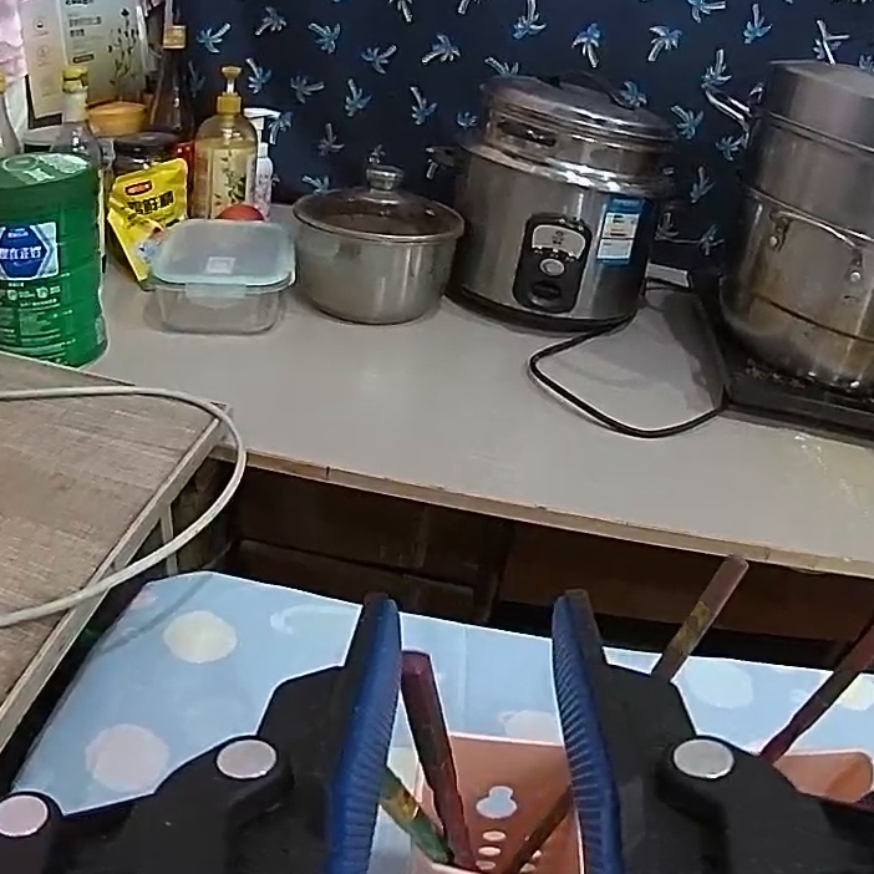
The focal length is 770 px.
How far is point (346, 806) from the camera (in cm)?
7.7
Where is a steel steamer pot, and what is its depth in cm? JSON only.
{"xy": [869, 181], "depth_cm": 64.7}
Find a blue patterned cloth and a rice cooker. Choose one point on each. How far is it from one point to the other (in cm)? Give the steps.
Blue patterned cloth: pixel (364, 6), depth ≈ 96.8 cm
Rice cooker: pixel (565, 181), depth ≈ 77.6 cm
Offset across the image ≈ 41.6 cm
Depth offset = 96.8 - 77.6 = 19.2 cm
Distance = √(offset across the image² + depth offset²) = √(41.6² + 19.2²) = 45.8 cm
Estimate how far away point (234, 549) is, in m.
0.748
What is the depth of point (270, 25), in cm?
100.2
